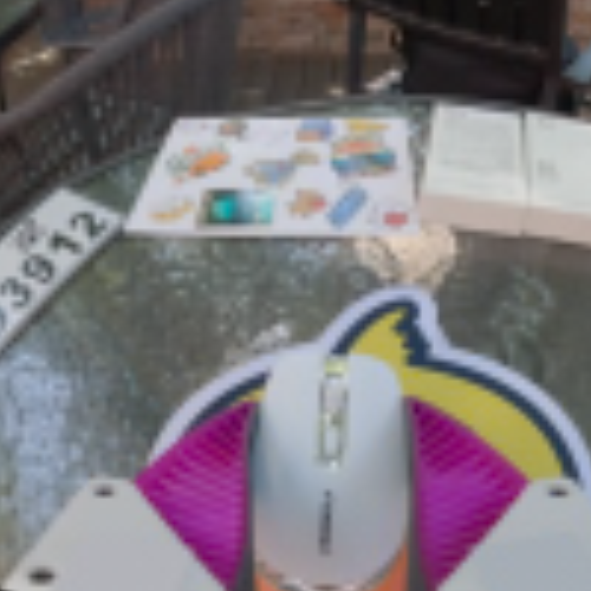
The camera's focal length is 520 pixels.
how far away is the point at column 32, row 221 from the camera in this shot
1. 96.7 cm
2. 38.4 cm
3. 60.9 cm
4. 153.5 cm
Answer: 2
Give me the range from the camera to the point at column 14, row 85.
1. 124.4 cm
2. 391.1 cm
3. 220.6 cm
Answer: 3
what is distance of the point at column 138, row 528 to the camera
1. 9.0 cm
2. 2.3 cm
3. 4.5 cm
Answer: 1
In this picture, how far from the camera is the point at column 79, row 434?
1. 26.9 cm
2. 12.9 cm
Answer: 1
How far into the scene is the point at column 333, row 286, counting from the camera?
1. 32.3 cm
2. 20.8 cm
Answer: 1
